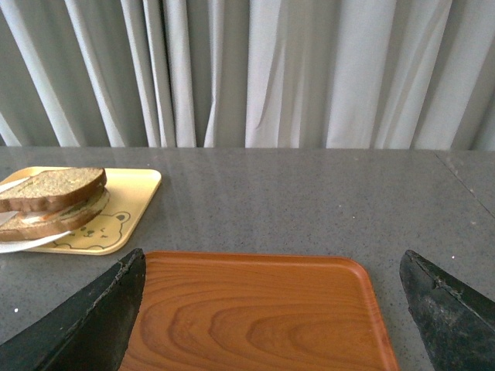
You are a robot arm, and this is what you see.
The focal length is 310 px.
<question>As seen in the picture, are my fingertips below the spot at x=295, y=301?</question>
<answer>No</answer>
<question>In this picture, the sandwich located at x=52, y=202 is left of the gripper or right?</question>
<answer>Left</answer>
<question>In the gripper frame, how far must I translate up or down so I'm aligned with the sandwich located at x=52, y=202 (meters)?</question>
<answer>0.157 meters down</answer>
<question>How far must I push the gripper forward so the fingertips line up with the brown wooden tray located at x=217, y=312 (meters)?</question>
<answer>0.156 meters</answer>
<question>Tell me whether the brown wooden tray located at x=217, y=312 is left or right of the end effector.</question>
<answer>Left</answer>
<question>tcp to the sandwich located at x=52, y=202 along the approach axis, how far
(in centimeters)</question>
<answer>27.7 centimeters</answer>
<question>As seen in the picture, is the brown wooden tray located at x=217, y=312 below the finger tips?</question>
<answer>Yes</answer>
